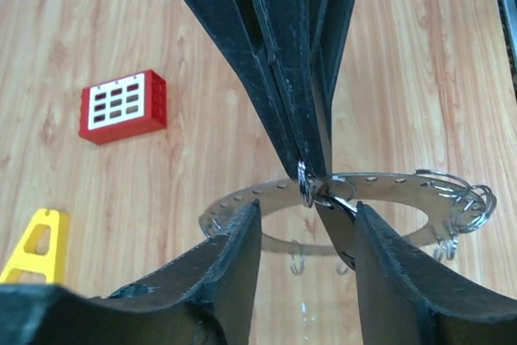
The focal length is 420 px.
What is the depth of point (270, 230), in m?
0.418
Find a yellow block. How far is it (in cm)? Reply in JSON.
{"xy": [47, 264], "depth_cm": 45.7}
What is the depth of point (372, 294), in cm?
10.3
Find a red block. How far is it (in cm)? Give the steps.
Pixel: (124, 103)
Endpoints: (80, 118), (166, 96)
Span in the image = √((166 - 80)² + (118 - 96)²) = 89 px
Physical span ≈ 10.3 cm
Depth = focal length × physical span / span in the image = 420 × 10.3 / 89 = 48.6 cm
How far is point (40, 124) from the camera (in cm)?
54.3
